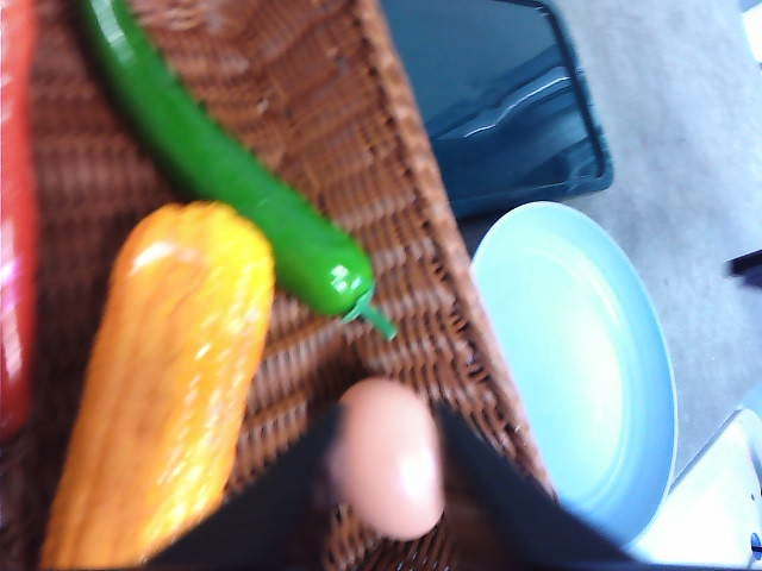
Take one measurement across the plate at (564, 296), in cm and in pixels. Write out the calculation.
Physical size ≈ 21.3 cm
Opposite edges: (529, 203), (650, 518)
Apparent size = √((650 - 529)² + (518 - 203)²) = 337 px
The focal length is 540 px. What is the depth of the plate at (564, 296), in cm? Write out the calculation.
Depth = focal length × physical size / apparent size = 540 × 21.3 / 337 = 34.1 cm
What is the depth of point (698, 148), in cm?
58.8
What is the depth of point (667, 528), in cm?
37.6
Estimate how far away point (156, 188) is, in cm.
20.6
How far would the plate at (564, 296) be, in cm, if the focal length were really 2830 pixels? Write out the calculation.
Depth = focal length × physical size / apparent size = 2830 × 21.3 / 337 = 178.9 cm
